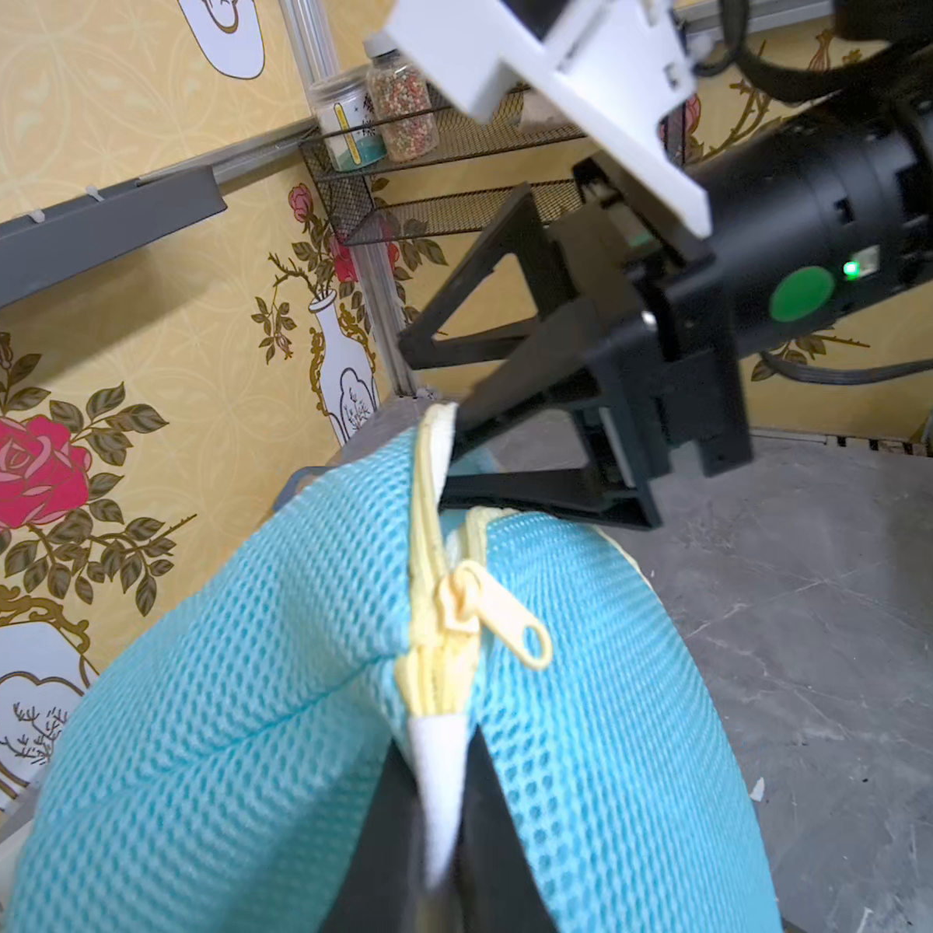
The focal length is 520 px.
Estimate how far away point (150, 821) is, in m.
0.103
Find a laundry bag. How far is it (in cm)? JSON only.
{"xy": [370, 633], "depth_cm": 9.6}
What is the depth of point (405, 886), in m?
0.061
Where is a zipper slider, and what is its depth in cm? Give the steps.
Position in the image: (473, 600)
Opposite edges: (444, 577), (540, 669)
Span in the image = √((540 - 444)² + (669 - 577)²) = 133 px
Real span ≈ 2.6 cm
Depth = focal length · real span / span in the image = 520 · 2.6 / 133 = 10.2 cm
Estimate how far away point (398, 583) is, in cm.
10.2
